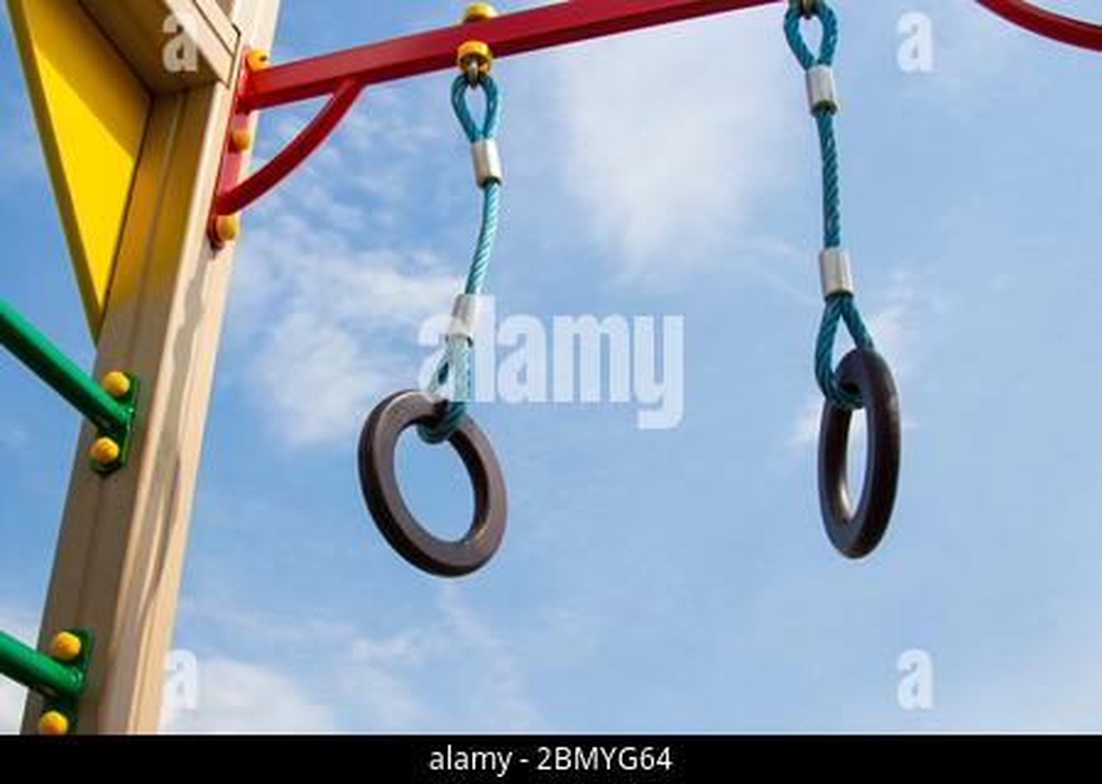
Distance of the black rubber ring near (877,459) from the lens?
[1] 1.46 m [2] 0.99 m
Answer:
1
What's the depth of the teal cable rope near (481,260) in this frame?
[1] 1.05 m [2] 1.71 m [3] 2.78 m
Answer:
2
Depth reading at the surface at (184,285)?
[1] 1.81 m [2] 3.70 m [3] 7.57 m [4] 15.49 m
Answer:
1
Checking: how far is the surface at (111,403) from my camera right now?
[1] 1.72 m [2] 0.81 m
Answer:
1
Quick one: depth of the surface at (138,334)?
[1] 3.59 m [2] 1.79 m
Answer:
2
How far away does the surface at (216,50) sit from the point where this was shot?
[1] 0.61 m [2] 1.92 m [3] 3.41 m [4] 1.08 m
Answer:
2
